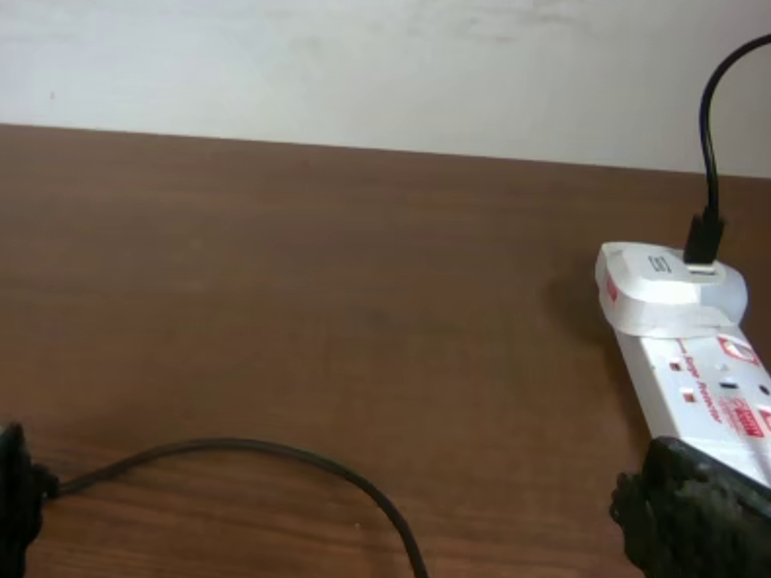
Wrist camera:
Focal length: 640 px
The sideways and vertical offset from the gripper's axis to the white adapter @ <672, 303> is 0.175 metres to the right and 0.103 metres down.
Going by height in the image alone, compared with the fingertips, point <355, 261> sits higher.
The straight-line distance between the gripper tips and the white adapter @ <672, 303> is 0.298 metres.
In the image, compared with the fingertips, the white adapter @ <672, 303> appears higher.
